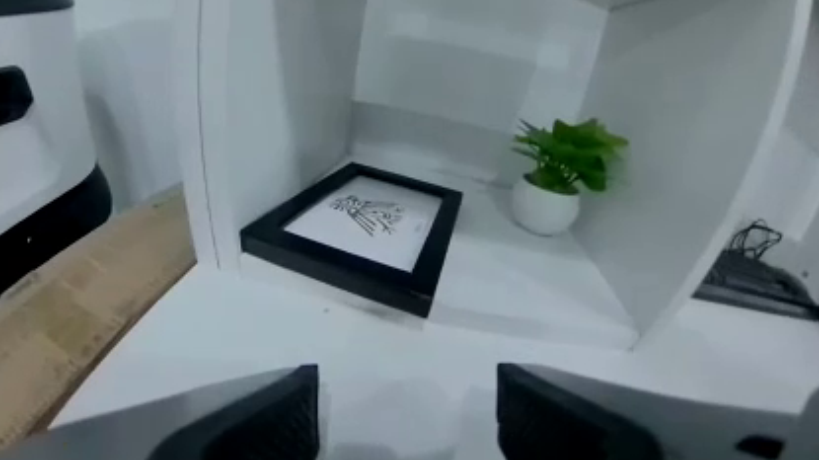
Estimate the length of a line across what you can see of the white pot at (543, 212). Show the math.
True size ≈ 5.6 cm
Edges: (513, 200), (576, 219)
Apparent size = √((576 - 513)² + (219 - 200)²) = 66 px
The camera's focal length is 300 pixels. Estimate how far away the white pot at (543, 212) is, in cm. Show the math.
Depth = focal length × true size / apparent size = 300 × 5.6 / 66 = 25.5 cm
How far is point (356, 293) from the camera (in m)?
0.147
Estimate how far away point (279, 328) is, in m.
0.133
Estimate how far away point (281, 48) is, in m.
0.147
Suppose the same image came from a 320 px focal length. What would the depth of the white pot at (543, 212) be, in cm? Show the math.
Depth = focal length × true size / apparent size = 320 × 5.6 / 66 = 27.2 cm
